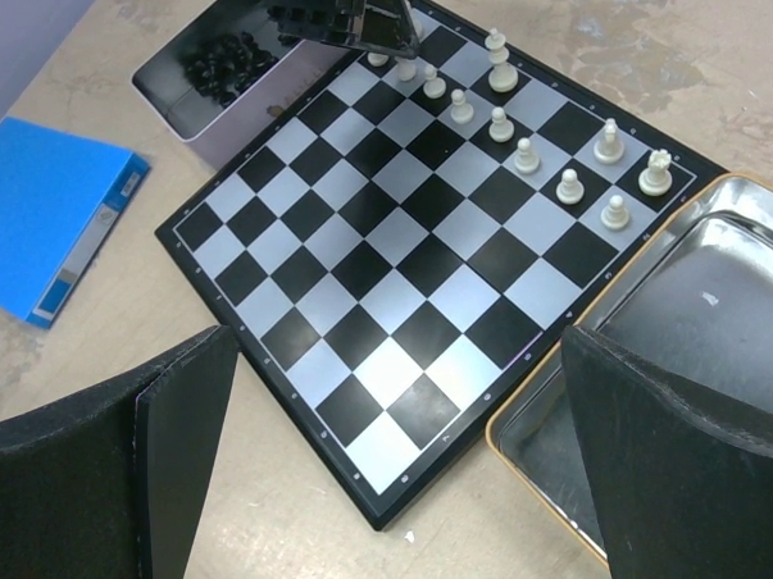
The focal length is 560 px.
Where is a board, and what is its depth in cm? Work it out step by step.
Location: (394, 261)
Edges: (266, 383), (577, 85)
Size in the image = √((577 − 266)² + (383 − 85)²) = 431 px
Physical size ≈ 27.9 cm
Depth = focal length × physical size / size in the image = 560 × 27.9 / 431 = 36.3 cm
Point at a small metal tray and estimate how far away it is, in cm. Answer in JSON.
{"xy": [756, 300], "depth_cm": 29.8}
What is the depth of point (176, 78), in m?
0.48
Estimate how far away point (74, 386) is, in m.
0.41
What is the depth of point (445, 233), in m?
0.35
